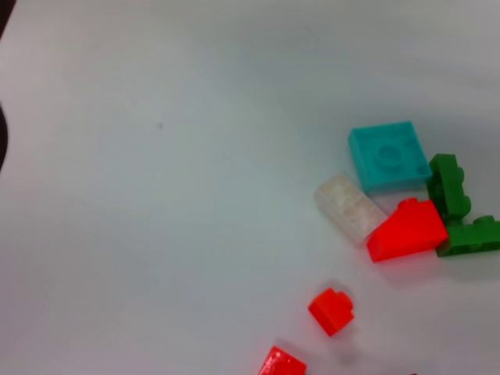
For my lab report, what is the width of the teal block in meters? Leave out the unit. 0.034
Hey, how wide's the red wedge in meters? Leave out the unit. 0.023
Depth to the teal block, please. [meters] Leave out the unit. 0.231
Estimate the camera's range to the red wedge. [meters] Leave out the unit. 0.211
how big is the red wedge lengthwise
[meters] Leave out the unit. 0.033
